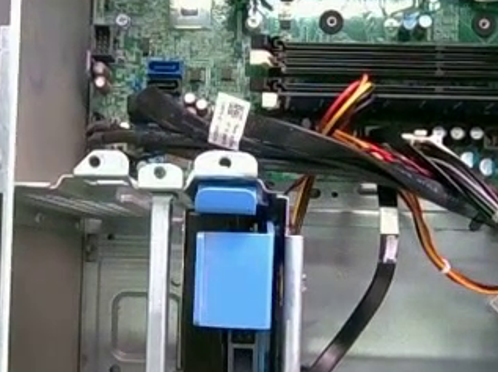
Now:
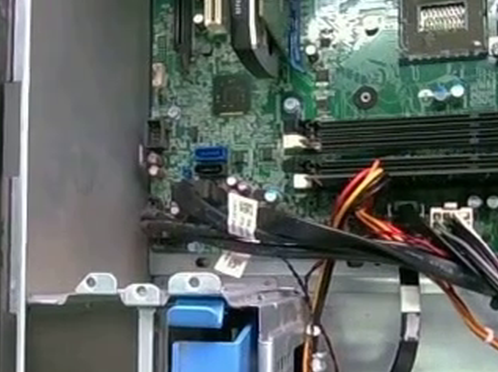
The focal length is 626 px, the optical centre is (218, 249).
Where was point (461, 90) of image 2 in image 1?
[427, 21]
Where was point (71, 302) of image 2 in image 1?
[64, 186]
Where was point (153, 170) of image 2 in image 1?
[99, 81]
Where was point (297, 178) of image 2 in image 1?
[266, 96]
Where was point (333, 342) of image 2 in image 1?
hidden
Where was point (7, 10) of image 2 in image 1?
out of view
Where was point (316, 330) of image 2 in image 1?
hidden
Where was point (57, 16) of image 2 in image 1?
out of view
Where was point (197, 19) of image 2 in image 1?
out of view
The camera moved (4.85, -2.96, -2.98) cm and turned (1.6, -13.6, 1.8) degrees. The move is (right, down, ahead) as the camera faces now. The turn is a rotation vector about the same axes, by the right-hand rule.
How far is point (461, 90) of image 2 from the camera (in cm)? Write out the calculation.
Match in image 1: (427, 21)
Lens distortion: small
Without the rotation = (427, 21) rotated by (-1.6, 13.6, -1.8) degrees = (598, 6)
Disparity in x = 598 - 461 = 137 px
Pixels from centre = 598 - 218 = 380 px
Depth = (focal length · move right - pixels from centre · move ahead) / disparity = (626 · 4.85 - 380 · (-2.98)) / 137 = (3036.1 - (-1132.4)) / 137 = 4168.5 / 137 = 30.4 cm
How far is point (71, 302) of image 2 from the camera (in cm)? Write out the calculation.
Match in image 1: (64, 186)
Lens distortion: small
Without the rotation = (64, 186) rotated by (-1.6, 13.6, -1.8) degrees = (214, 208)
Disparity in x = 214 - 71 = 143 px
Pixels from centre = 214 - 218 = -4 px
Depth = (focal length · move right - pixels from centre · move ahead) / disparity = (626 · 4.85 - (-4) · (-2.98)) / 143 = (3036.1 - 11.92) / 143 = 3024.18 / 143 = 21.1 cm
